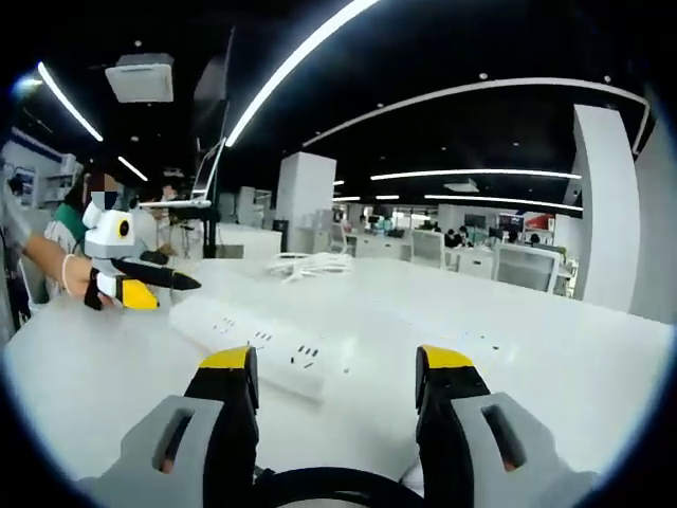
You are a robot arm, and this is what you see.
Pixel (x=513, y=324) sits 0.29 m from the camera.
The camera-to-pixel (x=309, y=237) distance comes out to 4.66 m.
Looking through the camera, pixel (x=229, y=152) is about 4.75 m away.
